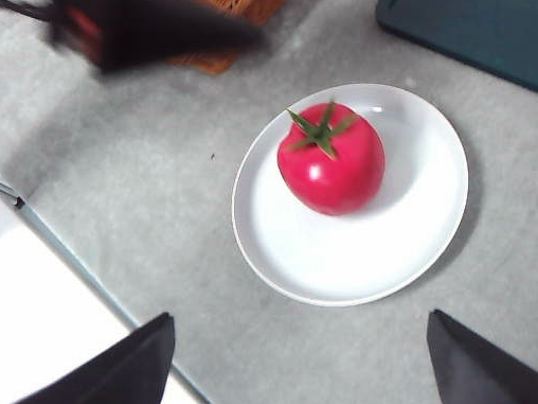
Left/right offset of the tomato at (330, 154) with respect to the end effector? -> Right 0.020 meters
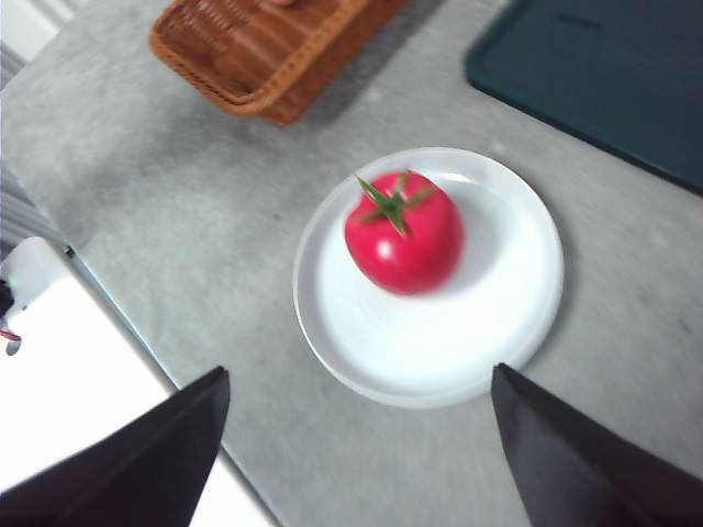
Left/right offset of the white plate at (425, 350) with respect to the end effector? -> Right 0.043 meters
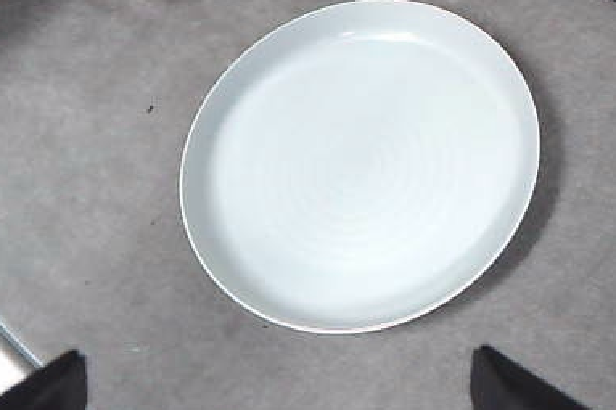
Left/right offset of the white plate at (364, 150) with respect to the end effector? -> Right 0.045 meters
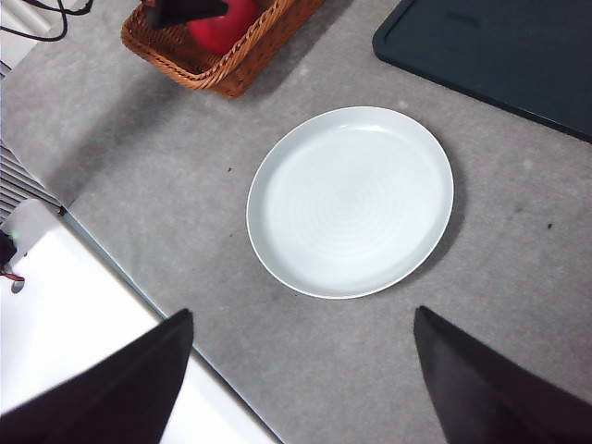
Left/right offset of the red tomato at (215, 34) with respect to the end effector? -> Left 0.098 meters
